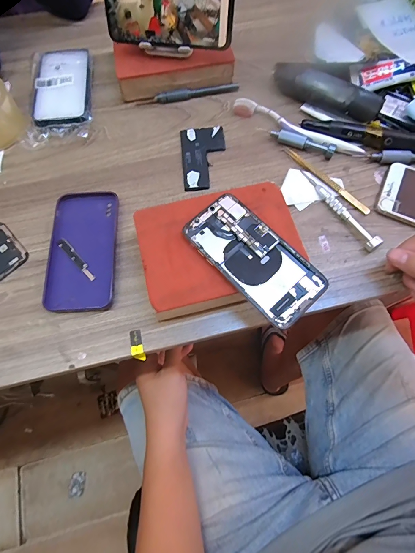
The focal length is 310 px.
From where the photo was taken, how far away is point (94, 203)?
14.78 inches

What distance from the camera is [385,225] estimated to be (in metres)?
0.364

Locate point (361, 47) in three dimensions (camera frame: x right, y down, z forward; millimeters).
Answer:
(229, -342, 458)

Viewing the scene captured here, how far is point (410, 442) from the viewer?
0.420 metres

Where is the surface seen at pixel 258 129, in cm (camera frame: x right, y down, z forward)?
(6.8, -19.7, 41.5)

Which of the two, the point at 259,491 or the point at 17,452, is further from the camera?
the point at 17,452

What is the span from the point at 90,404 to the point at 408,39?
1.129 metres

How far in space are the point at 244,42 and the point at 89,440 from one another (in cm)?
104.3

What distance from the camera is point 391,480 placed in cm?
40.1

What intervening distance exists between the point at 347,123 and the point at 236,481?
47.7 cm

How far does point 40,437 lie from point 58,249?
85.6 centimetres

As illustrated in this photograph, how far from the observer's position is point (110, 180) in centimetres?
39.2

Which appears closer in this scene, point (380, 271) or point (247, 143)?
point (380, 271)

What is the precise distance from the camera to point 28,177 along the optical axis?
0.395m

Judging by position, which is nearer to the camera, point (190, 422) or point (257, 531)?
point (257, 531)

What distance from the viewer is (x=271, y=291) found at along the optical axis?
0.300 metres

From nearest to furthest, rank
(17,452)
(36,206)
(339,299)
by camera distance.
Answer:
(339,299) → (36,206) → (17,452)

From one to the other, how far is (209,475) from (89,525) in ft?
2.270

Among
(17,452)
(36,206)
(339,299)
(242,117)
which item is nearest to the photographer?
(339,299)

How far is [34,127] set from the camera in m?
0.409

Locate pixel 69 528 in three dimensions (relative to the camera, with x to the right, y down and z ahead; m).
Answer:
(-0.373, 0.677, 0.871)

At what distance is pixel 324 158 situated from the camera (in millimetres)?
396

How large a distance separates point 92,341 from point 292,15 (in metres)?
0.578
